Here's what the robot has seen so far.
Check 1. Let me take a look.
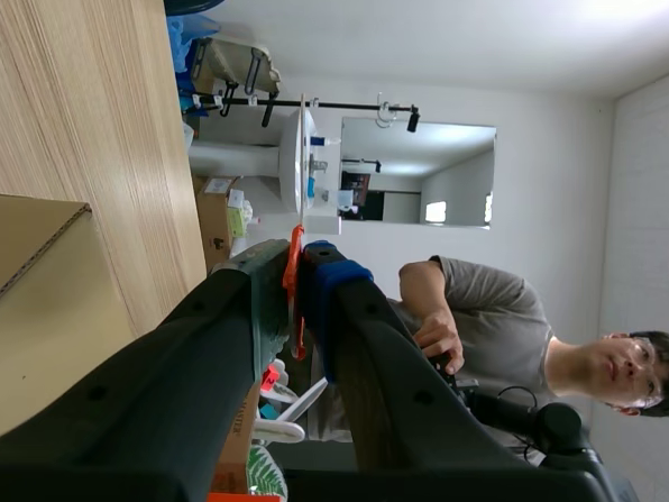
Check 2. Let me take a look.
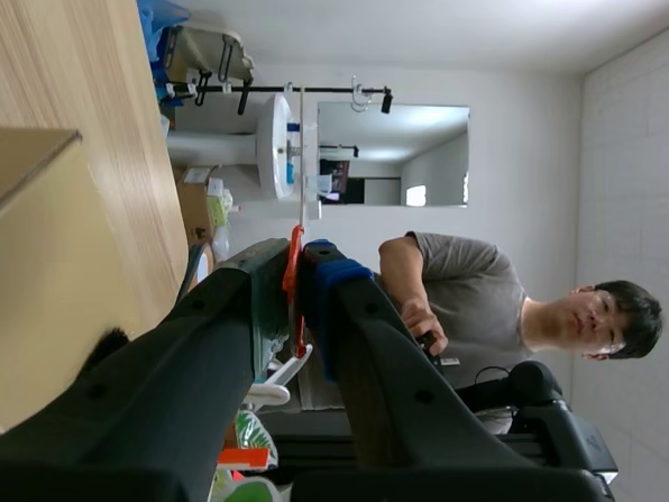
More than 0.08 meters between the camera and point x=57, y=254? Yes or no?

Yes

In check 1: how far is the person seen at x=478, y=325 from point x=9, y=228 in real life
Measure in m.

It comes to 0.98 meters.

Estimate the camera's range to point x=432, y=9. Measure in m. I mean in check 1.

It's about 1.64 meters away.

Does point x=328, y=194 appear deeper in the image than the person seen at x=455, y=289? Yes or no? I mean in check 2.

Yes

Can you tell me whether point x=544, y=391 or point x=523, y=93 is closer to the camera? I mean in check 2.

Point x=544, y=391 is nearer.

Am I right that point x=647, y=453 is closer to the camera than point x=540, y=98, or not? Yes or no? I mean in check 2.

Yes

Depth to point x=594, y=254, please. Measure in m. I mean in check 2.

I'd say 2.39 meters.

